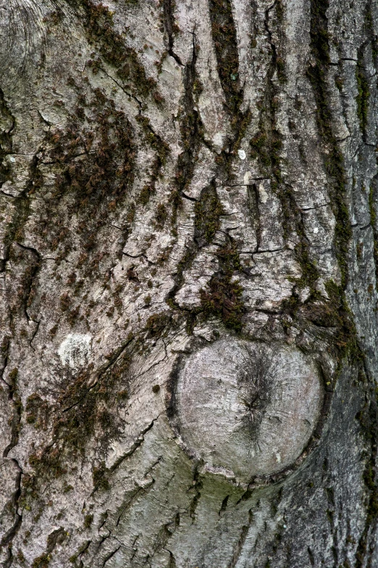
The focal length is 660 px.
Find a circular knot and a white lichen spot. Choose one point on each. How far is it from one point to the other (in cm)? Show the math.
Circular knot: at (246, 407), depth: about 50.8 cm
White lichen spot: at (75, 350), depth: about 55.2 cm
Gap in the image plane: about 14.4 cm
Depth gap = 55.2 - 50.8 = 4.4 cm
Distance = sqrt(gap in the image plane^2 + depth gap^2) = sqrt(14.4^2 + 4.4^2) = 15.1 cm
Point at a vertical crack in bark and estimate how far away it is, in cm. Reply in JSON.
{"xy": [255, 212], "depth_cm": 54.5}
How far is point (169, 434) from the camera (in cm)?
51.0
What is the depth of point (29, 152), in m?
0.542
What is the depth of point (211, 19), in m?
0.537
